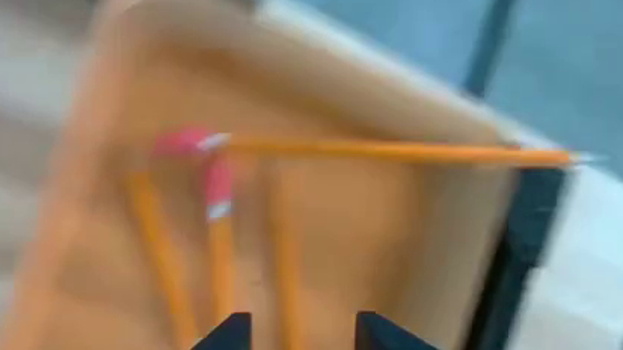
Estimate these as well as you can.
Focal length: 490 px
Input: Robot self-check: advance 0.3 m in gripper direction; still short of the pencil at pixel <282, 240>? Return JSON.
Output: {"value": false}
